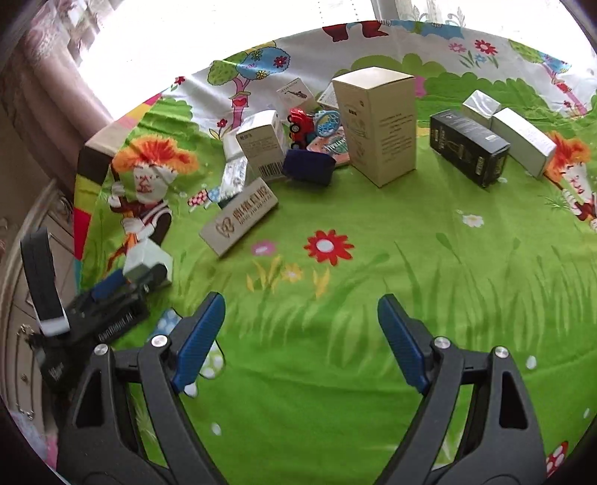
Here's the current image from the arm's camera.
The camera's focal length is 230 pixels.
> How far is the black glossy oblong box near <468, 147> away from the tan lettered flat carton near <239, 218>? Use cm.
Around 22.4 cm, point to point.
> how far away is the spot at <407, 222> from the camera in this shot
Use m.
Around 0.173 m.
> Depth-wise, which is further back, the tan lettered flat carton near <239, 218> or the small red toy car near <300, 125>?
The small red toy car lies farther out.
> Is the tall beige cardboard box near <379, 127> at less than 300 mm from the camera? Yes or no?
yes
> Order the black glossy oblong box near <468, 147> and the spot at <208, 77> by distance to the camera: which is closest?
The black glossy oblong box near <468, 147> is closest.
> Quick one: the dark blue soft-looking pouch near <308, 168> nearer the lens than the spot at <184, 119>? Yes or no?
yes
